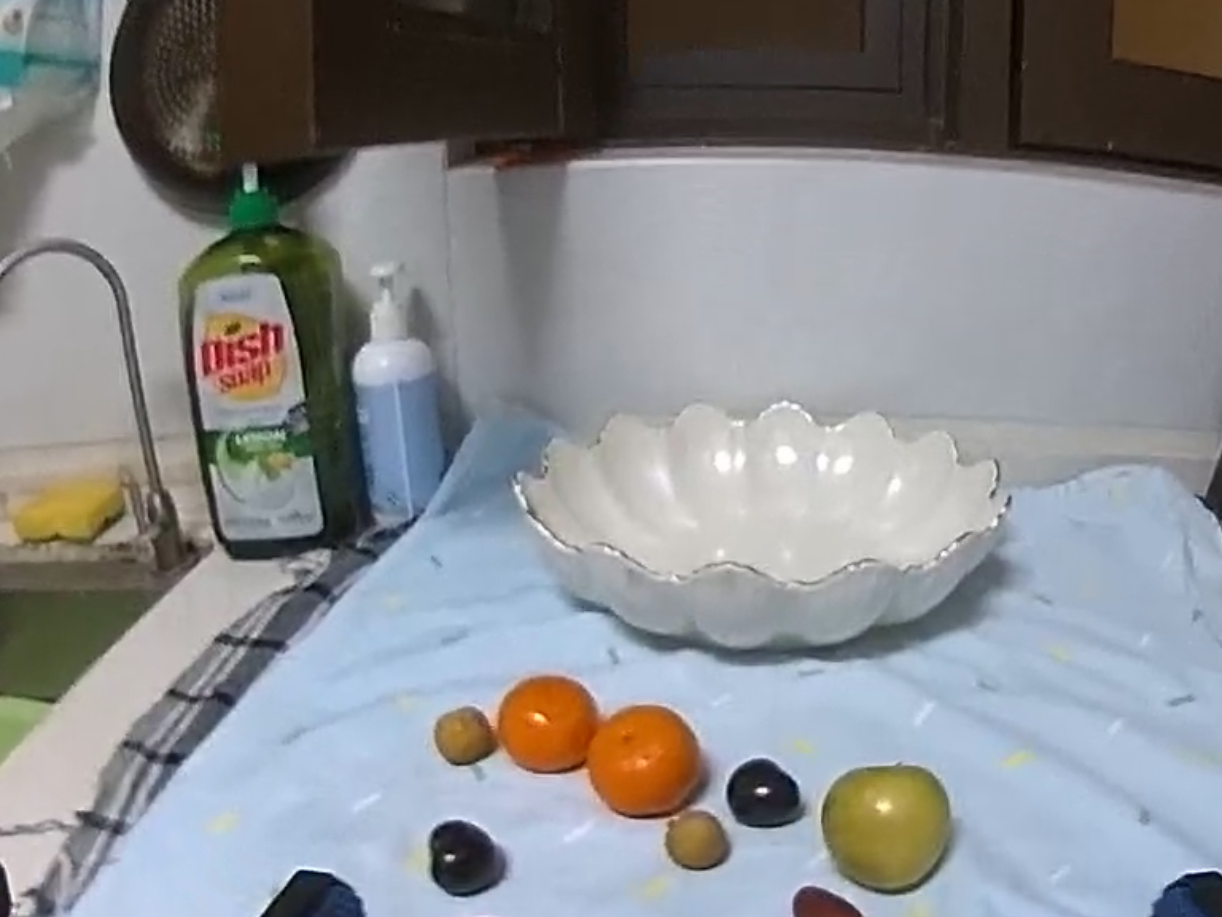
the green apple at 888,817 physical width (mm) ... 47
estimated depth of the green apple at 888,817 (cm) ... 34.0
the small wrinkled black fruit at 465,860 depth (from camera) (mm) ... 343
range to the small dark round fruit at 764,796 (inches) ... 15.1
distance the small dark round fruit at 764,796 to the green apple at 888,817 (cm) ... 6.1
